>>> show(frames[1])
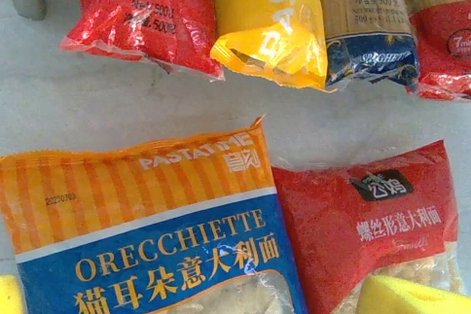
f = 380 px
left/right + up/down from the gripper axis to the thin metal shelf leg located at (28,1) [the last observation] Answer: left 10.8 centimeters / up 5.2 centimeters
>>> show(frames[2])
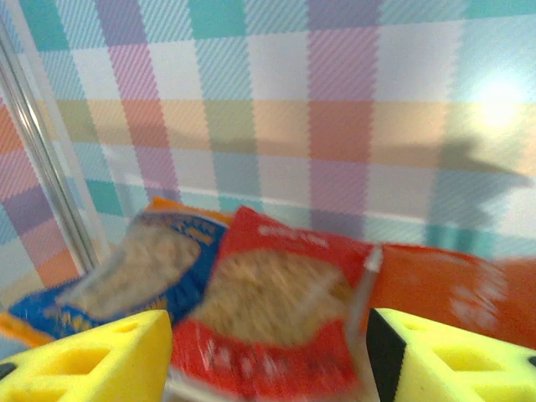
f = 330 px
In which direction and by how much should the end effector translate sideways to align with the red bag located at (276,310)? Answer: right 0.9 centimeters
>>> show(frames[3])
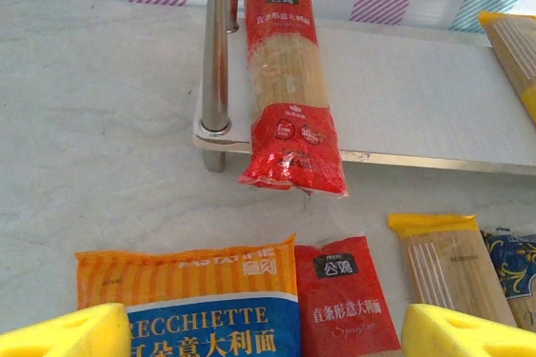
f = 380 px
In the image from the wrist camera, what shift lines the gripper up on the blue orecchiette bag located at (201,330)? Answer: left 4.4 centimeters / down 13.5 centimeters
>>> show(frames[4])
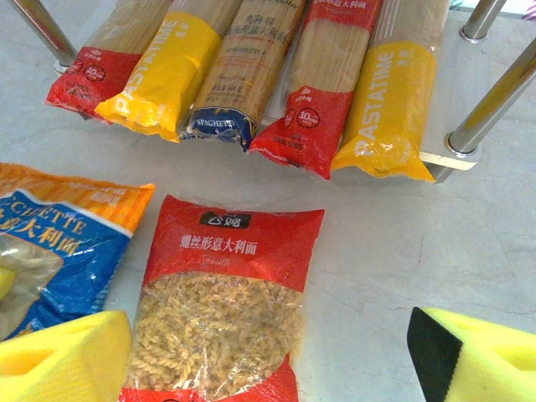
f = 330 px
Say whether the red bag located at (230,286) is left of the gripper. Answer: yes
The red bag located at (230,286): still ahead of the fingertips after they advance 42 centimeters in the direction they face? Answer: no
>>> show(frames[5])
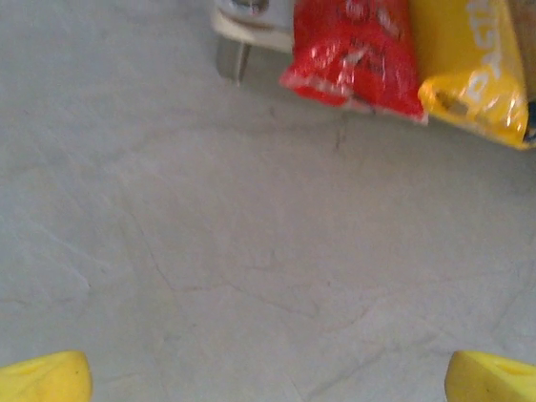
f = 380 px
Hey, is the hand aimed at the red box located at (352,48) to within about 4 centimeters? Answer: no
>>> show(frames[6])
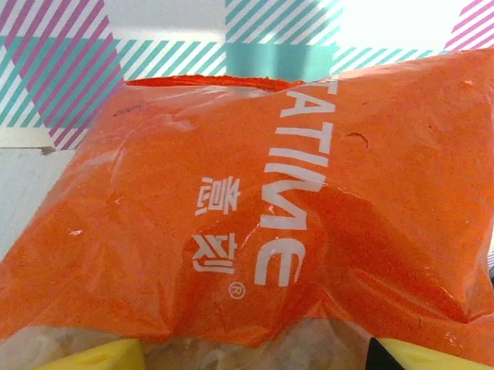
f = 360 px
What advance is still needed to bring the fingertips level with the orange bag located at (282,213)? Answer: 2.0 centimeters
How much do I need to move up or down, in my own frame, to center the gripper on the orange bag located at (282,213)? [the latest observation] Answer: up 3.2 centimeters
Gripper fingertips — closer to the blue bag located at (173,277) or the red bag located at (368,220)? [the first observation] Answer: the blue bag
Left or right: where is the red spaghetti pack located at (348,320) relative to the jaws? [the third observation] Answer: right
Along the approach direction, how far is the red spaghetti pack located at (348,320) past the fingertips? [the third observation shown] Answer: 15.4 centimeters
